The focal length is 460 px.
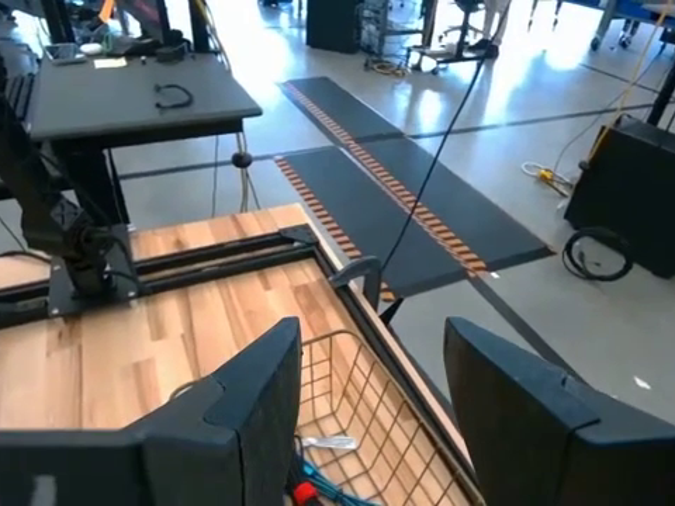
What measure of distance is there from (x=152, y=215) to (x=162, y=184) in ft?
1.048

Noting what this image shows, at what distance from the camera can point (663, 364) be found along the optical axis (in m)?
1.786

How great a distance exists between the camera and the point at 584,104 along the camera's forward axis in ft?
13.419

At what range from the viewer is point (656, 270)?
219.8 centimetres

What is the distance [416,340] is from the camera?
1.797 metres

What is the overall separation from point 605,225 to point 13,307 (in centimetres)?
249.3

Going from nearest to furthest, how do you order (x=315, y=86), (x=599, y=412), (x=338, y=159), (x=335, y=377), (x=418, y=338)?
(x=599, y=412), (x=335, y=377), (x=418, y=338), (x=338, y=159), (x=315, y=86)

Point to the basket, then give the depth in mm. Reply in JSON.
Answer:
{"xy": [367, 409], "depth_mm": 592}

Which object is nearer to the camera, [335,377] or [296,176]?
[335,377]

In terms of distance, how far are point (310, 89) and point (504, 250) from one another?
249.3cm

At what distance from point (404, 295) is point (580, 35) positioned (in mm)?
5444

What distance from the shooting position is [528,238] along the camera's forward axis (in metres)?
2.415

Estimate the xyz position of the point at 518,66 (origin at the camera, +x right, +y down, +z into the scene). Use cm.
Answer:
(199.4, -205.5, 502.6)

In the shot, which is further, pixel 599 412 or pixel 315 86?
pixel 315 86

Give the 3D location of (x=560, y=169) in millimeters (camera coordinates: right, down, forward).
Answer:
(1509, -566, 3085)

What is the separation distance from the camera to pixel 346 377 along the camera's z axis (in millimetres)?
631

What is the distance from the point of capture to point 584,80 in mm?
4689

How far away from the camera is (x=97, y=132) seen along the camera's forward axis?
2.938 ft
